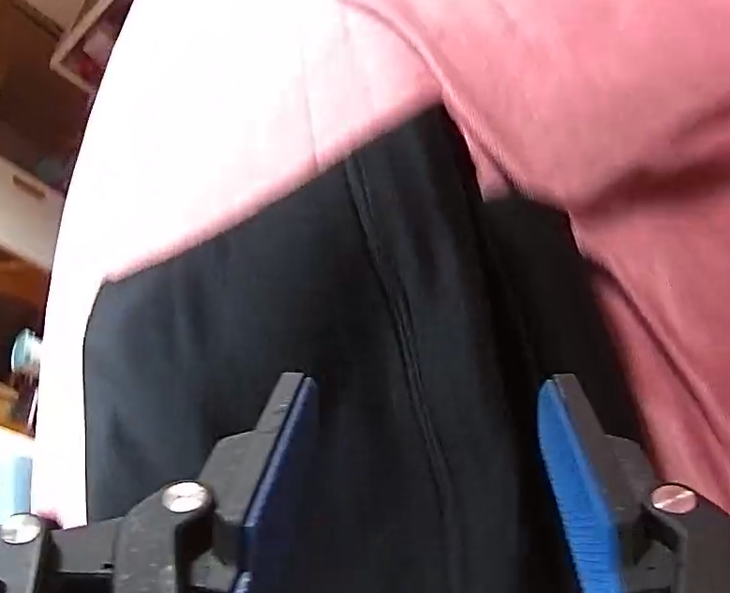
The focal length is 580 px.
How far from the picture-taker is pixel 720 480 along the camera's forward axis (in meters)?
0.16

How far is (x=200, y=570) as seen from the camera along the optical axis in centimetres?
7.2

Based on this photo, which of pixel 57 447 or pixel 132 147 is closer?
pixel 57 447

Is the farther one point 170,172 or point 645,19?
point 170,172

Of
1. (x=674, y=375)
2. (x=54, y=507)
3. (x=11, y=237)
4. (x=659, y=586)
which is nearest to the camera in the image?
(x=659, y=586)

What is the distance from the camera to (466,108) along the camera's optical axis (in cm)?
28.2

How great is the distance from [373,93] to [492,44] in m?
0.08

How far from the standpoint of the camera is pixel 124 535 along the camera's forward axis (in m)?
0.07

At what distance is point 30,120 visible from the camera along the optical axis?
1.89 meters

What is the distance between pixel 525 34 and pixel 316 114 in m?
0.15

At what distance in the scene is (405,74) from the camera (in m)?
0.33

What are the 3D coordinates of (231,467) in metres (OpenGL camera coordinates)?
(-0.022, -0.028, -0.089)

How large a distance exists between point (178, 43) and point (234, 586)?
684 millimetres

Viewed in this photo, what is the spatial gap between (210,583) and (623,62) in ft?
0.85

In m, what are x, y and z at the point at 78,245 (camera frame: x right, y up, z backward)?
(-0.319, 0.048, -0.582)

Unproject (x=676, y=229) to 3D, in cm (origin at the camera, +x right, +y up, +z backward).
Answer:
(11.9, 2.4, -19.7)

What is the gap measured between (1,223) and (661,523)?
1.68 metres

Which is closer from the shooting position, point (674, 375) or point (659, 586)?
point (659, 586)

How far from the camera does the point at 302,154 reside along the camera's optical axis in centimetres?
35.8

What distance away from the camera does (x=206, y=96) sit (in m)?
0.50

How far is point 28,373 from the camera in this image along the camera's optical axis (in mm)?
1251

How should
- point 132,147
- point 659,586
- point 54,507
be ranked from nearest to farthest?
point 659,586 → point 54,507 → point 132,147

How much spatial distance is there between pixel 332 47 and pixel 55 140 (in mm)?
1930
